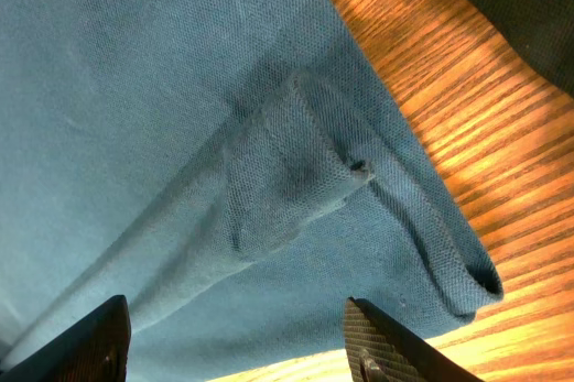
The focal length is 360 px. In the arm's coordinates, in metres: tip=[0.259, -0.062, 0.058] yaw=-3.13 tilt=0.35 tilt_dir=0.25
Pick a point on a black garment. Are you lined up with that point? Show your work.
Black garment: at (545, 17)
Spot straight below the gripper: (290, 210)
Gap right in the image ≈ 0.060 m
Gap up in the image ≈ 0.069 m
Image right, in the arm's axes = (cos(yaw), sin(yaw)) = (cos(-3.13), sin(-3.13)) = (-1.000, -0.012)
Image up, in the arm's axes = (-sin(yaw), cos(yaw)) = (0.012, -1.000)
Move = gap right × image right + gap up × image up = 0.060 × (-1.000, -0.012) + 0.069 × (0.012, -1.000) = (-0.059, -0.070) m
New position = tip + move = (0.259, -0.062) + (-0.059, -0.070) = (0.200, -0.132) m
Distance to move = √((-0.059)² + (-0.070)²) = 0.092 m
Lined up (within 0.02 m)? 0.092 ≥ 0.02, so no
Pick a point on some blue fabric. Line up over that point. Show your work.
Blue fabric: at (161, 154)
Spot straight below the gripper: (290, 210)
Gap right in the image ≈ -0.068 m
Gap up in the image ≈ 0.004 m
Image right, in the arm's axes = (cos(yaw), sin(yaw)) = (cos(-3.13), sin(-3.13)) = (-1.000, -0.012)
Image up, in the arm's axes = (-sin(yaw), cos(yaw)) = (0.012, -1.000)
Move = gap right × image right + gap up × image up = -0.068 × (-1.000, -0.012) + 0.004 × (0.012, -1.000) = (0.068, -0.003) m
New position = tip + move = (0.259, -0.062) + (0.068, -0.003) = (0.327, -0.065) m
Distance to move = √(0.068² + (-0.003)²) = 0.068 m
Lined up before the move (within 0.02 m)? 0.068 ≥ 0.02, so no
